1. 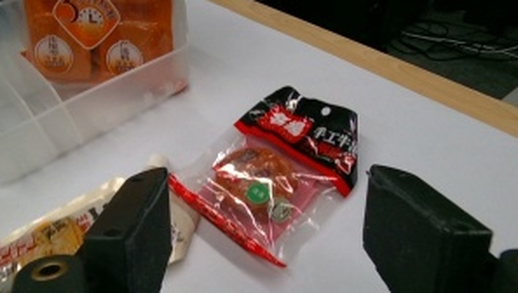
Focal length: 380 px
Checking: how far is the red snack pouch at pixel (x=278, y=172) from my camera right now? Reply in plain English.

Somewhere near 0.283 metres.

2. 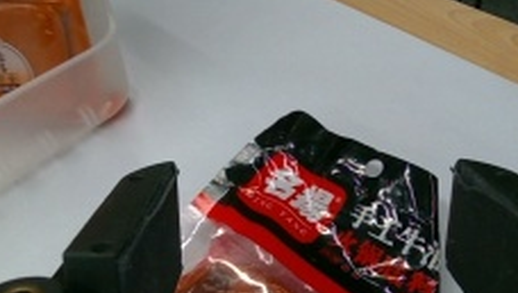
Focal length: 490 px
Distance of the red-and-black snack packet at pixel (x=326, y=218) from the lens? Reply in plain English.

It's roughly 0.200 metres from the lens.

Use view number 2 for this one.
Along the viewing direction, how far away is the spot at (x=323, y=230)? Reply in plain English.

It's 0.198 metres away.

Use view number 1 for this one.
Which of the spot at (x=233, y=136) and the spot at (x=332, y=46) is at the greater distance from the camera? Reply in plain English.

The spot at (x=332, y=46), it's more distant.

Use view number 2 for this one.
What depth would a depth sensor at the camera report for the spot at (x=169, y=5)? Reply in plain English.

0.368 metres, roughly.

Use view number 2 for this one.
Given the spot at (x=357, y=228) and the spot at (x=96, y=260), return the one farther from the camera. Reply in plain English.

The farther one is the spot at (x=357, y=228).

